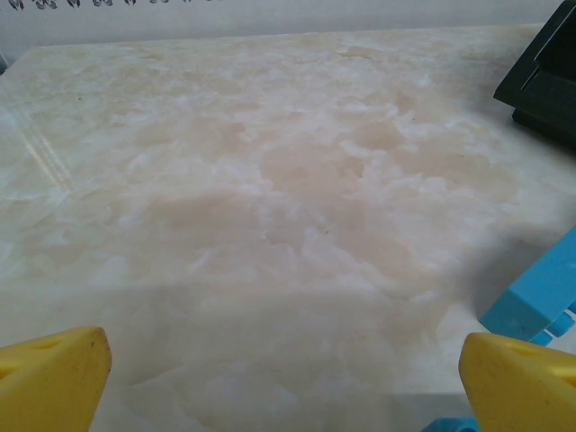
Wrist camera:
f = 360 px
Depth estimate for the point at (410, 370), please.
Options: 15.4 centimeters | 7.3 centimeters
15.4 centimeters
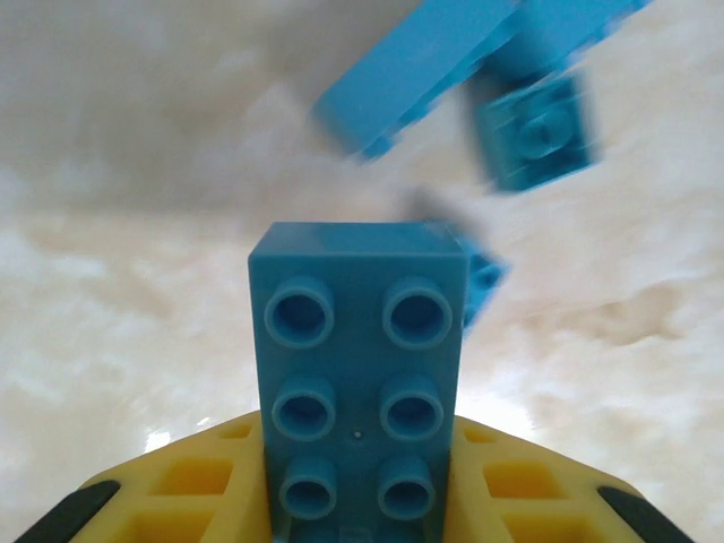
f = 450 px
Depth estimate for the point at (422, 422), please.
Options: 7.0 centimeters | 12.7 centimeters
7.0 centimeters
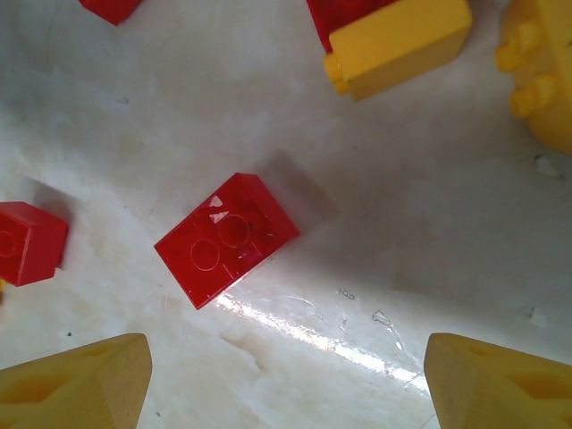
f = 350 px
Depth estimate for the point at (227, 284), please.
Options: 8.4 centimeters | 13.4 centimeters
13.4 centimeters
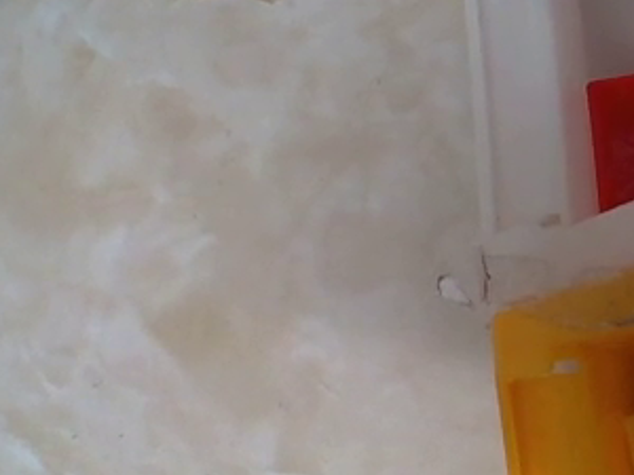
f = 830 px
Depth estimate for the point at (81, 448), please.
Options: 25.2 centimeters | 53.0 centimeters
25.2 centimeters
